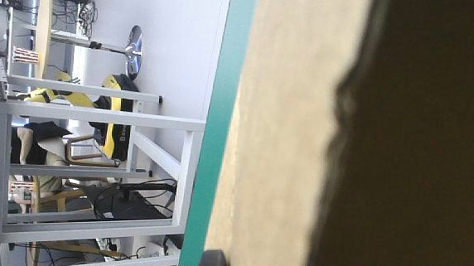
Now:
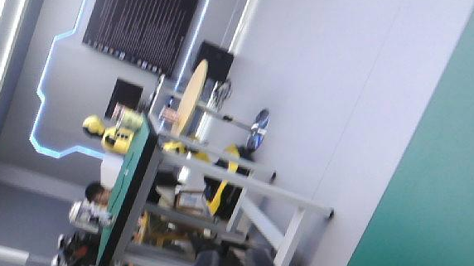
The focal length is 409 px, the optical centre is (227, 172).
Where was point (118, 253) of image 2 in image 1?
out of view
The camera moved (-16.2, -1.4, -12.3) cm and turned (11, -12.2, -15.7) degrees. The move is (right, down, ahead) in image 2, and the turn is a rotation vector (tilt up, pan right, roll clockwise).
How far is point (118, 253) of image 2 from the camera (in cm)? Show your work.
Same point in image 1: out of view, so can't triangulate
Depth ≈ 202.3 cm
